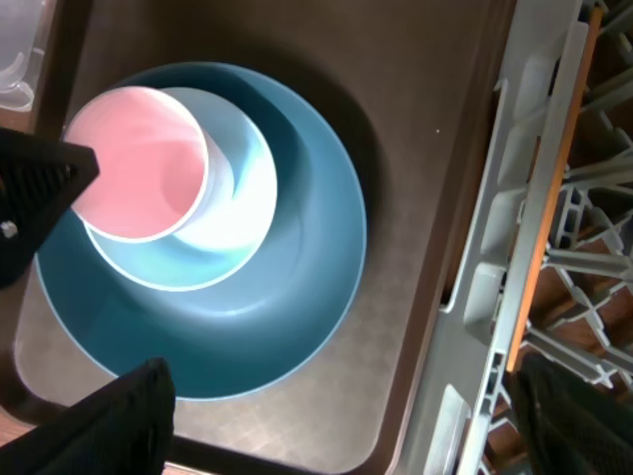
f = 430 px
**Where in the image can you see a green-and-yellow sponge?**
green-and-yellow sponge not visible

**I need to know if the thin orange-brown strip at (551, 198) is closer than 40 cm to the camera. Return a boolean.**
true

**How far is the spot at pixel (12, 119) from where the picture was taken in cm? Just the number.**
31.7

